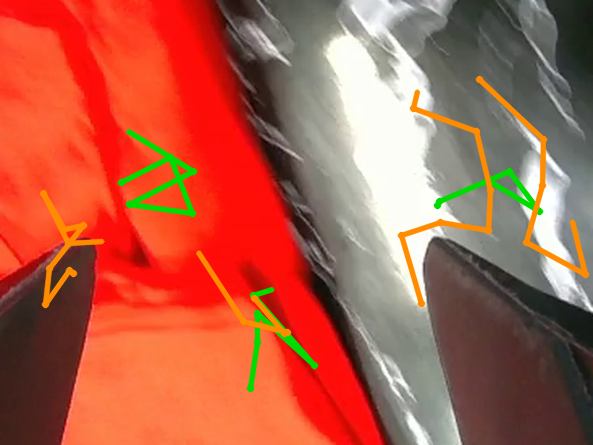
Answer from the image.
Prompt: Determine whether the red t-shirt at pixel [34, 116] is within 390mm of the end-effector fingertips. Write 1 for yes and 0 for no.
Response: 1

